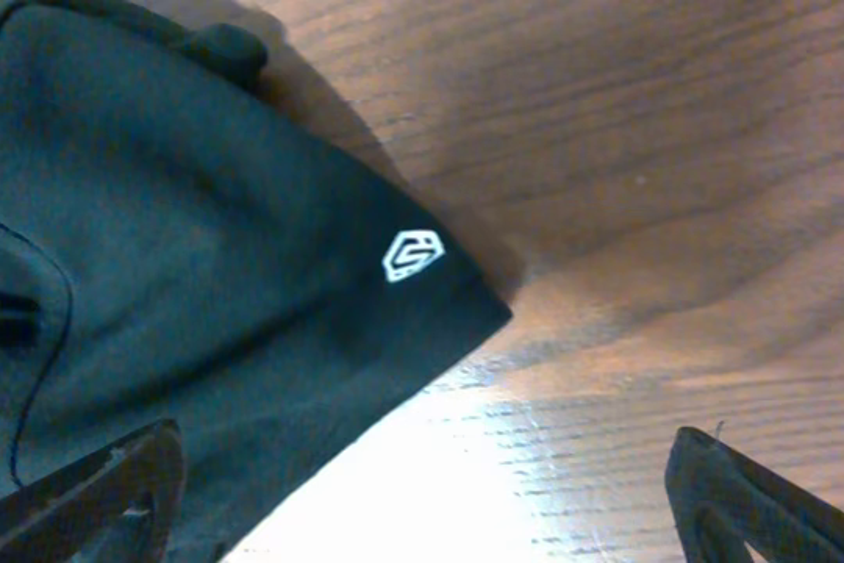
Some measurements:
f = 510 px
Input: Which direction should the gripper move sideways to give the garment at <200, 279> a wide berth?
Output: right
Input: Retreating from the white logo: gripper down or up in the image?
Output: down
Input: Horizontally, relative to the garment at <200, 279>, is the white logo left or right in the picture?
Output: right
